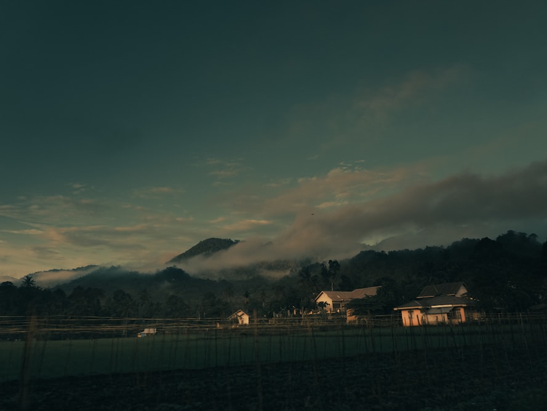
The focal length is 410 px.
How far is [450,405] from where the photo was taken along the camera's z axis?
1085 cm

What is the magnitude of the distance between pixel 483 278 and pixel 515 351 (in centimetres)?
2904

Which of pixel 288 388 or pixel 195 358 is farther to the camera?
pixel 195 358

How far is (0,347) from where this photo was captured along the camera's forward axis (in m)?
40.7

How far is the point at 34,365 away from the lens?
22331 millimetres

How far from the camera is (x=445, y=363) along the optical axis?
1907 cm

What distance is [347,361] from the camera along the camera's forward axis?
2147 centimetres

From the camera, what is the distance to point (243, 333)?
55649mm

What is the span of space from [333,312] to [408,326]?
26738 mm

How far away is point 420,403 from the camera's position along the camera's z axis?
1103cm

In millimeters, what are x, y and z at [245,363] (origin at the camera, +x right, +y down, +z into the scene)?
(-1492, 8489, 21825)

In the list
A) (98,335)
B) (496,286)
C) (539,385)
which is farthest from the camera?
(98,335)

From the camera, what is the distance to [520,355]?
21.1m

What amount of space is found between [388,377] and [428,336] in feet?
79.6

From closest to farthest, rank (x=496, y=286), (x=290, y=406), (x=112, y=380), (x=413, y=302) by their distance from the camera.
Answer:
(x=290, y=406), (x=112, y=380), (x=496, y=286), (x=413, y=302)

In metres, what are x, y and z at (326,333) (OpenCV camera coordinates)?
(6.18, 14.89, 47.34)

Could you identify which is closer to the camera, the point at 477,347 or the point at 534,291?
the point at 477,347

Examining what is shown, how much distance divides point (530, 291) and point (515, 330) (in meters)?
18.4

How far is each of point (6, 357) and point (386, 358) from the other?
26.1 metres

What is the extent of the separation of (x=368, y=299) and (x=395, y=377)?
47.2 m

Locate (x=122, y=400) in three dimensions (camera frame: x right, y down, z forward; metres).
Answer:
(-4.53, 5.86, 12.17)

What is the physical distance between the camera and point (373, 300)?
6076cm

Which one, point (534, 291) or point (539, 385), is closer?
point (539, 385)
